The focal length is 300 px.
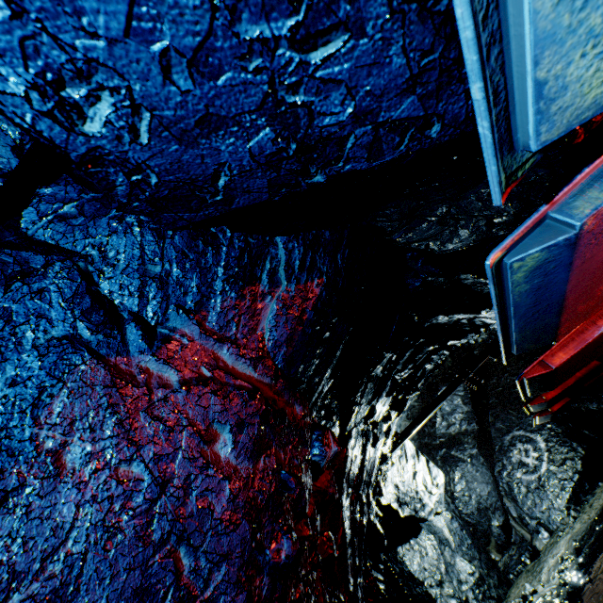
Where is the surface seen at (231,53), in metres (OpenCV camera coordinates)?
(-0.14, -0.50, 0.61)

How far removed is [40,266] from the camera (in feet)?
4.18

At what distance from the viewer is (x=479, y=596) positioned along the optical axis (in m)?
9.77

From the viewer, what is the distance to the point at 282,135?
0.77m

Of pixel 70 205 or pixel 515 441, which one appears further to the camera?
pixel 515 441

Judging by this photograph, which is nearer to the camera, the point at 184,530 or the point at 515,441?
the point at 184,530

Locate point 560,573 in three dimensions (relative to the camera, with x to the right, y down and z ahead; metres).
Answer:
(6.82, 7.17, 7.95)

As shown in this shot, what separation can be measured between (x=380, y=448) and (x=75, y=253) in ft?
14.8

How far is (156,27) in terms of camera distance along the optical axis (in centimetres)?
56

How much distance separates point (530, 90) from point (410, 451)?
1015cm

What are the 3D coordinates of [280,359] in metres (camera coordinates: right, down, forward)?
(-0.13, 0.36, 1.87)

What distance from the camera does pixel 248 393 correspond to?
161 centimetres

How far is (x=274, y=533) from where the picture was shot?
5.02 ft

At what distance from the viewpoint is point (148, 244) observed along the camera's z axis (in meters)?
1.46

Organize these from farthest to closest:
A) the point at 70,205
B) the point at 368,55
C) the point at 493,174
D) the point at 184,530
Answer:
the point at 70,205
the point at 184,530
the point at 493,174
the point at 368,55

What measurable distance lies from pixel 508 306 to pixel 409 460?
836cm

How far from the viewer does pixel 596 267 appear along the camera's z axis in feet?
6.00

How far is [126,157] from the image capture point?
762mm

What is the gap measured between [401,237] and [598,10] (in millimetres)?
2062

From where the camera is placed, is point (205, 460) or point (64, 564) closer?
point (64, 564)

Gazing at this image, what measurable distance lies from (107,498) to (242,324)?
944mm

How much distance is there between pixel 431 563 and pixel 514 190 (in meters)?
12.8

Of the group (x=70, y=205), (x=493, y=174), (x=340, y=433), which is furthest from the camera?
(x=340, y=433)
